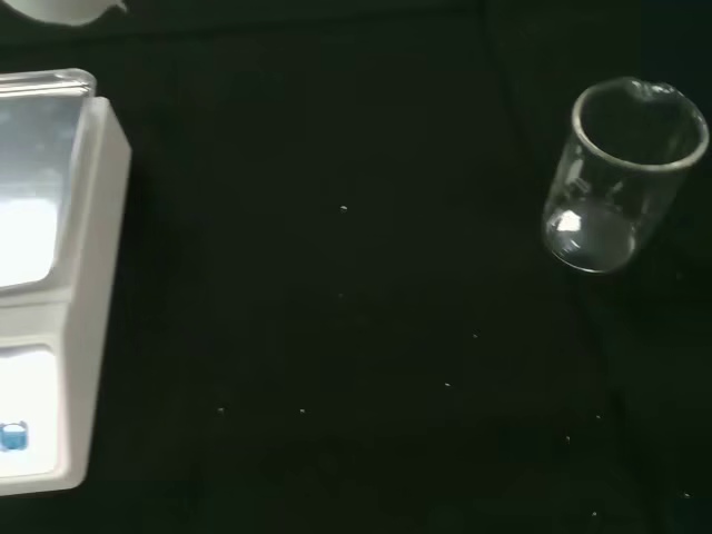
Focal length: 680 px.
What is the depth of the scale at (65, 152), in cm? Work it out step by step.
Real size ≈ 24.2 cm
Edge pixels: (65, 70), (65, 487)
Size in pixels = 487 - 70 = 417 px
Distance from the camera = focal length · real size / size in pixels = 680 · 24.2 / 417 = 39.5 cm
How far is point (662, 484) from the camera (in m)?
0.348
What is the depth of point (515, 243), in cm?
43.5
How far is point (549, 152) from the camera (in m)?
0.476
